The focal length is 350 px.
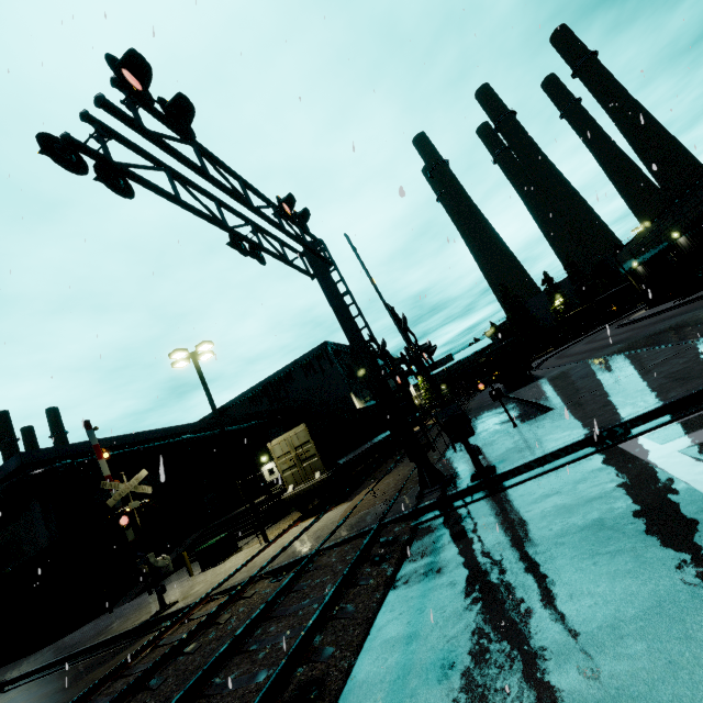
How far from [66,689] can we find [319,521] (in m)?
8.64

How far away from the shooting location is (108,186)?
591cm

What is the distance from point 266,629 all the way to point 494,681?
5196 millimetres

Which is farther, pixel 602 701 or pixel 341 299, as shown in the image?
pixel 341 299

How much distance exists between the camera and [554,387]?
18.5m

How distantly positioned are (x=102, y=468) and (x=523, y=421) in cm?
1742

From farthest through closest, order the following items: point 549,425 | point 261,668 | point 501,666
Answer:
1. point 549,425
2. point 261,668
3. point 501,666

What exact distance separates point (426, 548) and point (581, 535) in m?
3.12

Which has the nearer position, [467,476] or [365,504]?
[467,476]

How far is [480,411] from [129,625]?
84.5 feet

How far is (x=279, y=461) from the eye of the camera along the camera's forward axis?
1811 centimetres

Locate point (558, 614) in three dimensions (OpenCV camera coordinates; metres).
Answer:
(2.18, 2.77, 3.71)

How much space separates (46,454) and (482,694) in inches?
1117

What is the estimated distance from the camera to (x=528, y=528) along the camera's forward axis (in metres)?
5.80

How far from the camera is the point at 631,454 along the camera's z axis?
6629 millimetres

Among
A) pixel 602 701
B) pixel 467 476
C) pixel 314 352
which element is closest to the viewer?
pixel 602 701

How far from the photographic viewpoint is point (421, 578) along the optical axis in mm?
5992

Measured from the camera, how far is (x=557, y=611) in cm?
376

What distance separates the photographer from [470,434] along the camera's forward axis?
934 centimetres

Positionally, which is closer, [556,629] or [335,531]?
[556,629]

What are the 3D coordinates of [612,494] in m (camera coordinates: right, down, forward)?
(4.11, 2.26, 5.53)

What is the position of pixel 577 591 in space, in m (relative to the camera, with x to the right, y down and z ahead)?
(2.50, 2.66, 3.90)

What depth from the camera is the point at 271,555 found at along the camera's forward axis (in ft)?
41.6
